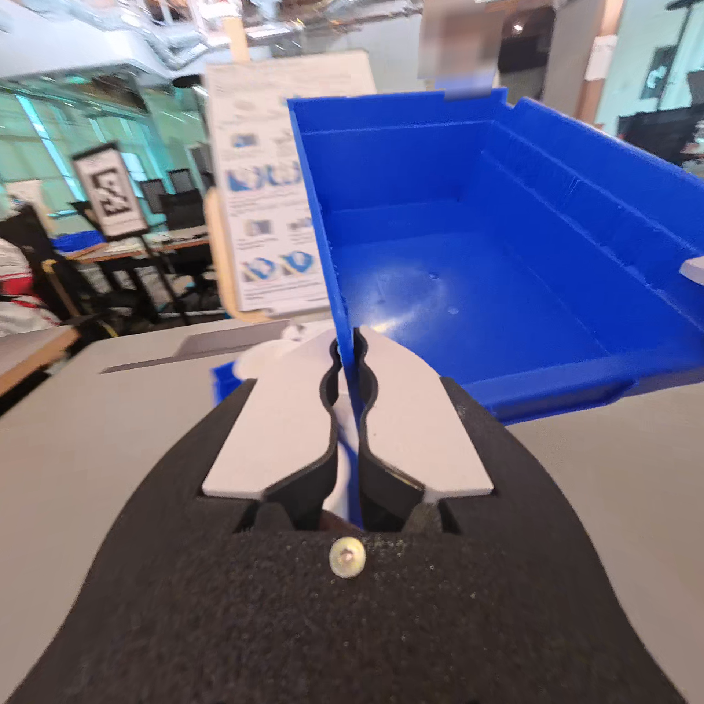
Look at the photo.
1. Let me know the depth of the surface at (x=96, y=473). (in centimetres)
Approx. 41.2 cm
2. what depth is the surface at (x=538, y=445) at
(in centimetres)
Approx. 36.0 cm
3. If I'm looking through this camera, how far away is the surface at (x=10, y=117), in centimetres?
Approx. 455.3 cm
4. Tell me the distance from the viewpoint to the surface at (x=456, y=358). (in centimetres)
Approx. 21.1 cm
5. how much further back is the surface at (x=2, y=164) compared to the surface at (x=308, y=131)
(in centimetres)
Approx. 421.6 cm
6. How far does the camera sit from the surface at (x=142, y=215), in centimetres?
Approx. 111.7 cm
